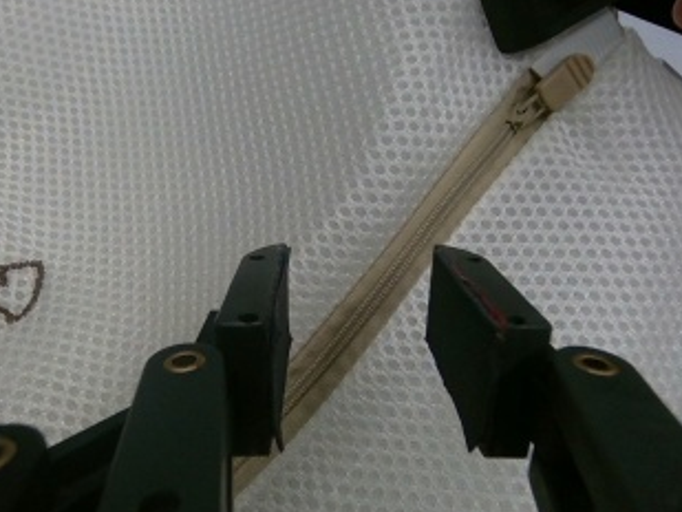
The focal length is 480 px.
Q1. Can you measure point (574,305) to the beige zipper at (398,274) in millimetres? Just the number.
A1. 47

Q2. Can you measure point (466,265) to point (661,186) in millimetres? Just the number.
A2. 88

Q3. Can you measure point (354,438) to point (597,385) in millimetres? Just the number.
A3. 77

